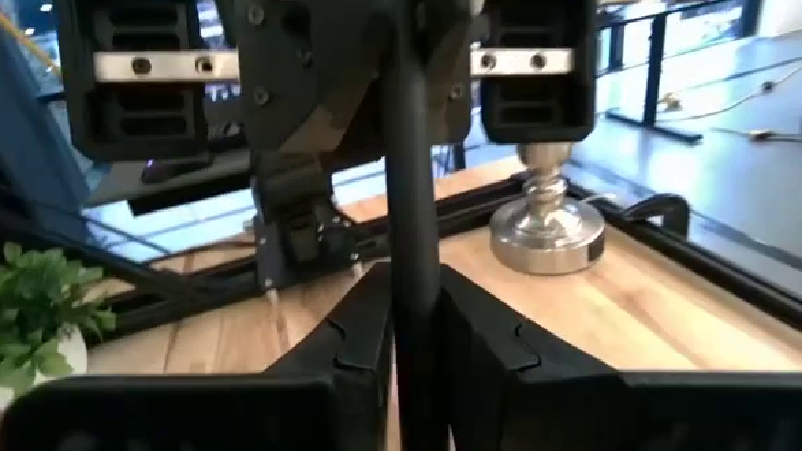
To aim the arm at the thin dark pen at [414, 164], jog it 0.2 cm to the left and 3.2 cm up.
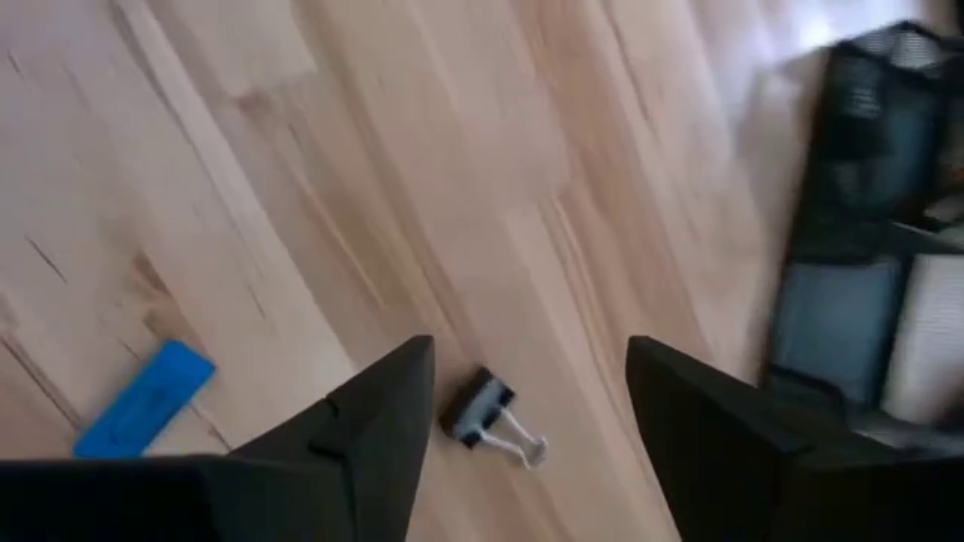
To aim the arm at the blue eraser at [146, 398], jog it 13.9 cm to the left and 5.1 cm down.
